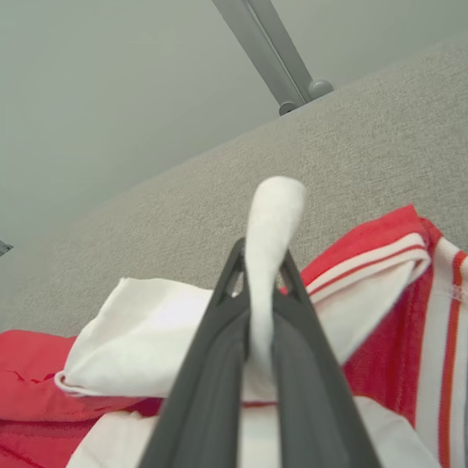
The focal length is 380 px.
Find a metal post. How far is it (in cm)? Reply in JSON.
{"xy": [254, 27], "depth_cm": 58.4}
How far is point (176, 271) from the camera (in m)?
0.270
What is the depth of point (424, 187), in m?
0.197
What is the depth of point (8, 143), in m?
0.844
